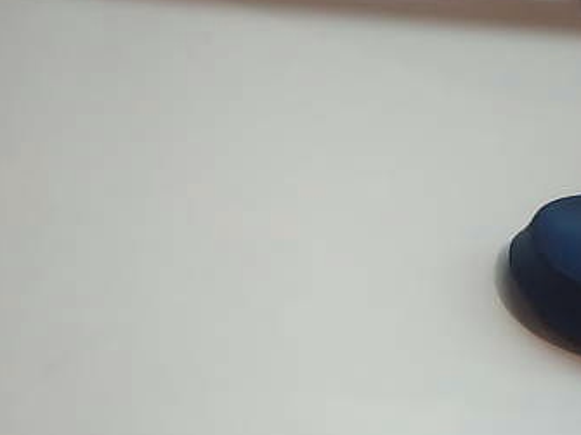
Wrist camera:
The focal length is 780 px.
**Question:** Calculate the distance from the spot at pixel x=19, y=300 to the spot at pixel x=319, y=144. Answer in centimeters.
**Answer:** The distance is about 18.2 cm.

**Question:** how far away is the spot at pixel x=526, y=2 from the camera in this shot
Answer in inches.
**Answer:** Roughly 25.1 in from the viewpoint.

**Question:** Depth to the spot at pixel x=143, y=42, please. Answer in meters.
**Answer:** It's roughly 0.517 m from the lens.

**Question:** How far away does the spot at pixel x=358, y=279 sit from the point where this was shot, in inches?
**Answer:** About 12.9 in.

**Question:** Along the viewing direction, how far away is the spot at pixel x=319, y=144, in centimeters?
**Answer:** Looks like 42.2 cm.

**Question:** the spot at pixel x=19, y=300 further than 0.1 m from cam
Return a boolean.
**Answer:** True

